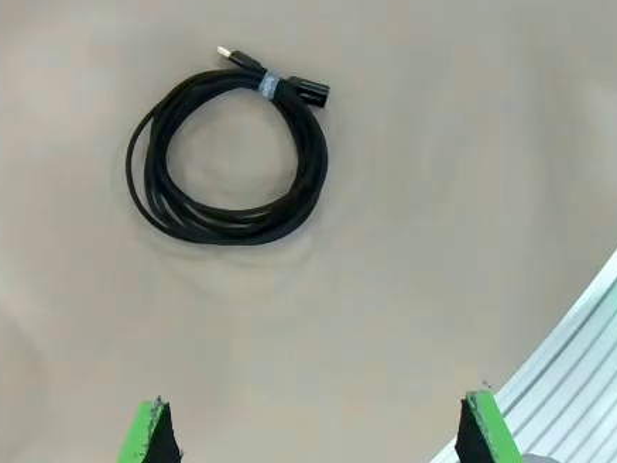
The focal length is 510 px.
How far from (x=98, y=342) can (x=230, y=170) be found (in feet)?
0.528

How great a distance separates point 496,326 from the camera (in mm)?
386

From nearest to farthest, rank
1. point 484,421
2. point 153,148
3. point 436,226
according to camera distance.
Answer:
point 484,421 → point 153,148 → point 436,226

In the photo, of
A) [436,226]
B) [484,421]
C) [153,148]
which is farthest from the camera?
[436,226]

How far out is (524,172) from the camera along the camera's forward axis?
0.401 meters

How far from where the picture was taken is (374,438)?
36.7 centimetres

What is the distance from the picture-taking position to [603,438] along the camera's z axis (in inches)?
21.39

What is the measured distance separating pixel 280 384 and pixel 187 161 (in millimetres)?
178

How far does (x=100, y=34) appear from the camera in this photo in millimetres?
371

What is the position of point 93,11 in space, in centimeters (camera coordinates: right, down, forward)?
(-17.6, -18.5, 37.2)

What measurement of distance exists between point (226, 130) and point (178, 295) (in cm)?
12.7

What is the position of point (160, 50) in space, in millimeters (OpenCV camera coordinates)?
(-116, -144, 376)

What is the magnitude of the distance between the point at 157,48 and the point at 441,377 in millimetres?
340

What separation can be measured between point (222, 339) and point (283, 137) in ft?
0.510

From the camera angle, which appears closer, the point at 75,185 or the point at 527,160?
the point at 75,185

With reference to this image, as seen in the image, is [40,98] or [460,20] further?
[460,20]

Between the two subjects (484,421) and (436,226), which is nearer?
(484,421)

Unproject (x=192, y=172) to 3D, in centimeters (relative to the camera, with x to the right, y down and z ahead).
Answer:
(-8.5, -4.4, 37.0)

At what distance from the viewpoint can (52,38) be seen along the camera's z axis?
1.202 feet

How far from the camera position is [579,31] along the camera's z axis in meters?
0.425

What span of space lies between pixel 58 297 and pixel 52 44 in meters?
0.205

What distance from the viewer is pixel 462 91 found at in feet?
1.317

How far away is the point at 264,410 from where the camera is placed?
359 millimetres
